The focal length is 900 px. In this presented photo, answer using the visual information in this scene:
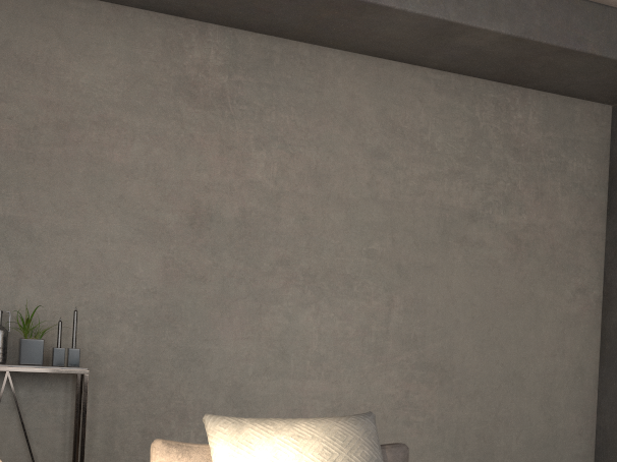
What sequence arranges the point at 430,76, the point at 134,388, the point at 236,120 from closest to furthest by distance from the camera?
the point at 134,388 < the point at 236,120 < the point at 430,76

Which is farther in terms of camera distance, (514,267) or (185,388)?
(514,267)

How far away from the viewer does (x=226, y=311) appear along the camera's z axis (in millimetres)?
5088

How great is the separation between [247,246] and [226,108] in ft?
2.56

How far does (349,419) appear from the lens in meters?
2.59

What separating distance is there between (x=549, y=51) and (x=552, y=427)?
2.40 meters

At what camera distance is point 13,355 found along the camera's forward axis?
15.3 ft

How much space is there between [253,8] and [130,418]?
7.48 ft

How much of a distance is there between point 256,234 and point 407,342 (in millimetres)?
1154

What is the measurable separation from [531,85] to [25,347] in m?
3.52

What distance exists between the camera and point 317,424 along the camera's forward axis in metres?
2.53

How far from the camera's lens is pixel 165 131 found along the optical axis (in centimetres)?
508

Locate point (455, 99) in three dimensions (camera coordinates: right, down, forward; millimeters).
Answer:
(928, -822, 5770)

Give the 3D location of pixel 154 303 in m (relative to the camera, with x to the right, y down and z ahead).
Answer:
(-0.84, 0.40, 4.94)

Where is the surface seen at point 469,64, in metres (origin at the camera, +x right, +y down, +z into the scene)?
(0.99, -1.00, 5.60)

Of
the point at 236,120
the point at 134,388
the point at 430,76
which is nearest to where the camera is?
the point at 134,388

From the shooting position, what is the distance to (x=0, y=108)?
188 inches

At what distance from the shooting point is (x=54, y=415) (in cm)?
469

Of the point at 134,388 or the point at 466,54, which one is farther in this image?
the point at 466,54

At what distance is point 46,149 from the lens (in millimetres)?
4841

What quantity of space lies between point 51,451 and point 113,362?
0.56m

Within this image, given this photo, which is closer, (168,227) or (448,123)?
(168,227)

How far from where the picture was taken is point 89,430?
4.75 metres
